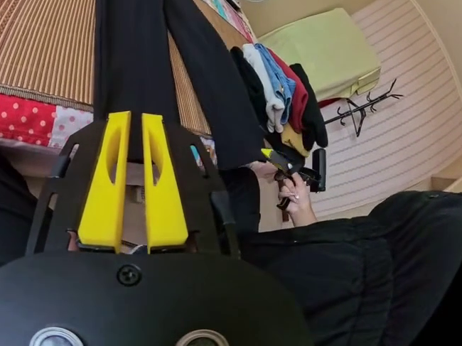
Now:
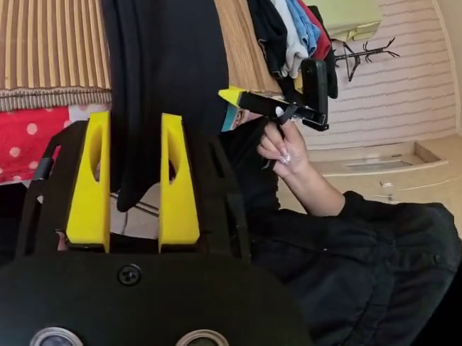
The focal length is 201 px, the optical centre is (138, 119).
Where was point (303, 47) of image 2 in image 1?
[279, 99]
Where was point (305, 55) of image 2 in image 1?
[282, 106]
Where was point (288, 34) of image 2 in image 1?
[265, 90]
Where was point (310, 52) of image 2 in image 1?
[287, 103]
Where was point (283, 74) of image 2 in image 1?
[269, 129]
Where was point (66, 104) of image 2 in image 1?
[56, 104]
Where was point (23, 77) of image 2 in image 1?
[38, 87]
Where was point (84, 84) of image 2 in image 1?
[68, 97]
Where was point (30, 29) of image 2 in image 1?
[46, 67]
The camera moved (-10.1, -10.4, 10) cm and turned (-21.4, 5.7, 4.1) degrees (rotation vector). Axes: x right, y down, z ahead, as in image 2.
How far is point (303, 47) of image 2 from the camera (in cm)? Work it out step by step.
In image 1: (279, 99)
Lens distortion: too large to triangulate
Depth by eye ≈ 49.8 cm
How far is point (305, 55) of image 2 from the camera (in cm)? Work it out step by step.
In image 1: (282, 106)
Lens distortion: too large to triangulate
Depth by eye ≈ 50.2 cm
